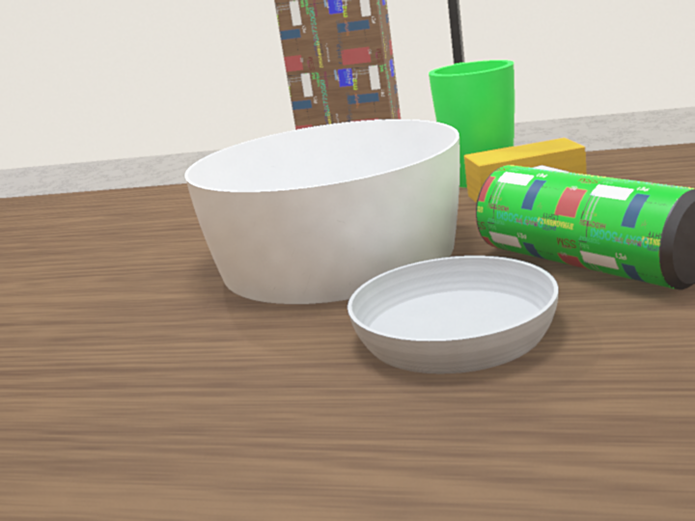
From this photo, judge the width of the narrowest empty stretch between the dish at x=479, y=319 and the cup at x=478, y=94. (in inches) 8.2 in
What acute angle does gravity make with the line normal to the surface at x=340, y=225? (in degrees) 83 degrees
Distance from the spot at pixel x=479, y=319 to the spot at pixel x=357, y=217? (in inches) 3.6 in
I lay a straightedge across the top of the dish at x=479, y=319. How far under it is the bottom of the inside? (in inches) 0.7 in
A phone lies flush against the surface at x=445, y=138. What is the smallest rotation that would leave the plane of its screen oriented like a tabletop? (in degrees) 87 degrees
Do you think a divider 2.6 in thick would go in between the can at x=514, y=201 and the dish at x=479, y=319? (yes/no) no
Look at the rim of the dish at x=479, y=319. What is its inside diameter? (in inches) 4.0 in
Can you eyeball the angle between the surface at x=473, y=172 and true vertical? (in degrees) 0 degrees
